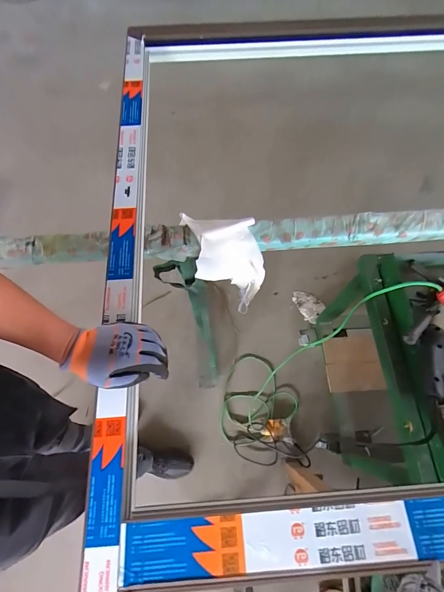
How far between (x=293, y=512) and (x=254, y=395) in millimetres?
917

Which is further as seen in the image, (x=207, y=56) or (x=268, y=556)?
(x=207, y=56)

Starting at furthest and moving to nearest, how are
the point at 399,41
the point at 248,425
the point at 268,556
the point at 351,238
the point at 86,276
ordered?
1. the point at 86,276
2. the point at 248,425
3. the point at 399,41
4. the point at 351,238
5. the point at 268,556

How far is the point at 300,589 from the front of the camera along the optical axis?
1.103m

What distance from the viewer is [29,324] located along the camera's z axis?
0.426 metres

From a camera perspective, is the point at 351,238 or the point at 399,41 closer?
the point at 351,238

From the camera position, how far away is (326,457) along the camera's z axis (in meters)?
1.141

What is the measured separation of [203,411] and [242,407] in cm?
16.6

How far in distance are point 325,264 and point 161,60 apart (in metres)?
1.068

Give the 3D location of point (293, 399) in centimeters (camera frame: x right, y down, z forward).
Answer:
(30.0, 43.2, 130.7)

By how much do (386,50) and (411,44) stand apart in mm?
72

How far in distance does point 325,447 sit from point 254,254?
2.808 ft

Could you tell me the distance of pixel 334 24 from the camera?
2.960 ft

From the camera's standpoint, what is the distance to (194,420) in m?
1.316

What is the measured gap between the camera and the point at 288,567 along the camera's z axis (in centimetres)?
39.6

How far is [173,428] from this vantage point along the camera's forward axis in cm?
130.1

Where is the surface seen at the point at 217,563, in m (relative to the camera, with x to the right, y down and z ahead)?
(-0.005, 0.336, 0.397)

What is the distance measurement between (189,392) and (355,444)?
666 mm

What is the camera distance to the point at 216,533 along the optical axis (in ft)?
1.347

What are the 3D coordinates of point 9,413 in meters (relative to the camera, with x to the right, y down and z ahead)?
(-0.342, 0.190, 0.506)

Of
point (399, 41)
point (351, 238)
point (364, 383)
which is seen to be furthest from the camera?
point (364, 383)

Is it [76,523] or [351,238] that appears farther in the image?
[76,523]

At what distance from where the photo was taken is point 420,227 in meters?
0.666
